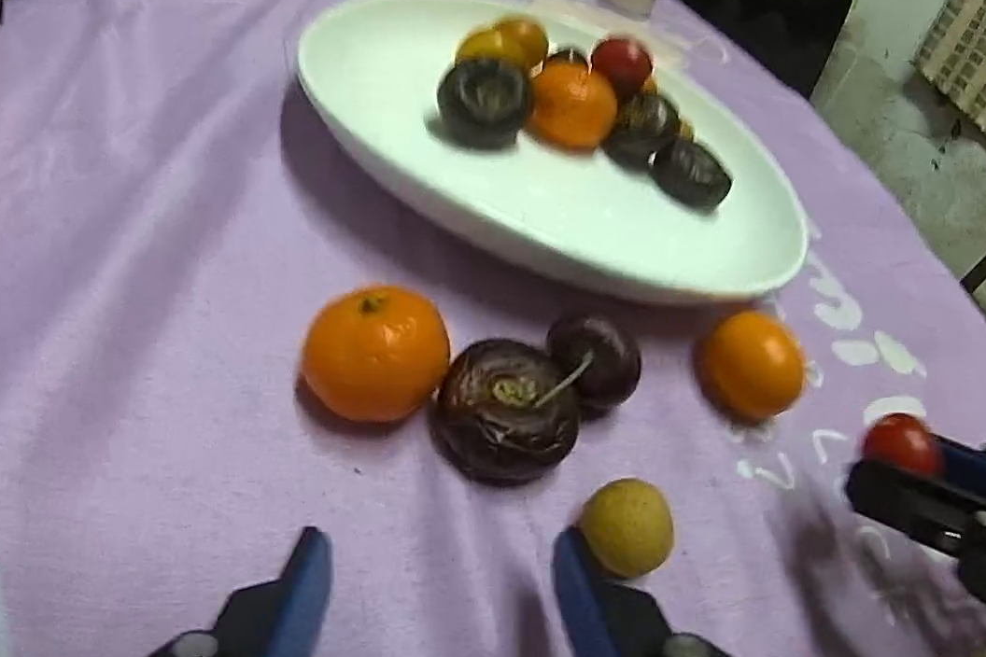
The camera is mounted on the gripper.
<question>Reading the picture like a line of English text, which of the mandarin @ x=376, y=354 or the dark plum would you reach last?</question>
<answer>the dark plum</answer>
<question>Using screen coordinates where y increases downward, is the dy needed to move a cursor from the small tan fruit @ x=627, y=527 to the dark plum negative or positive?</question>
<answer>negative</answer>
<question>Quick one: tapping the mandarin @ x=376, y=354 to move it nearer the dark plum. right or left side, as seen in the image?</question>
<answer>left</answer>
<question>If a loop walks image rows from top to bottom, which of the small tan fruit @ x=627, y=527 or the dark plum does it hit first?</question>
<answer>the dark plum</answer>
